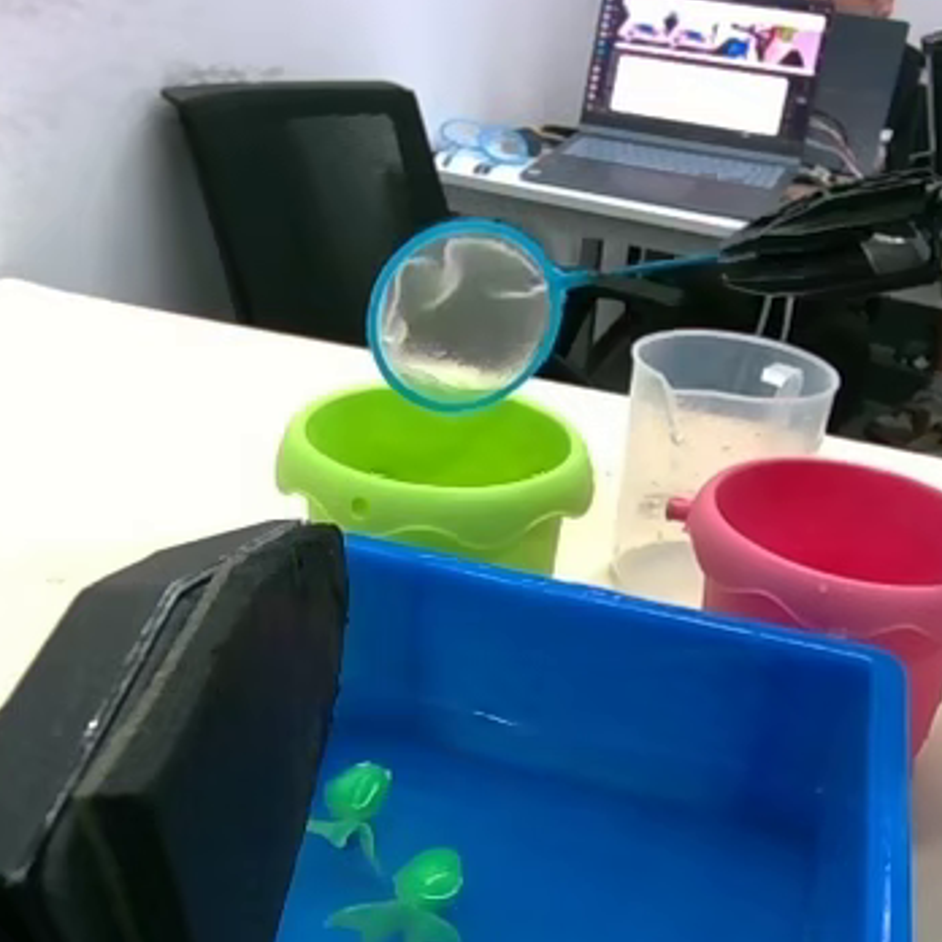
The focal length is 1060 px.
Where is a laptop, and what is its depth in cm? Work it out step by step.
Pixel: (713, 63)
Edges: (586, 76), (807, 116)
Span in the image = √((807 − 586)² + (116 − 76)²) = 225 px
Real span ≈ 31.0 cm
Depth = focal length × real span ÷ span in the image = 1060 × 31.0 ÷ 225 = 146.0 cm
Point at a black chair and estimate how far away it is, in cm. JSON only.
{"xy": [320, 190], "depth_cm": 105.8}
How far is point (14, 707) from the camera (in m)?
0.06
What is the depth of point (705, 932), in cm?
29.4
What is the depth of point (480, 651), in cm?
33.3
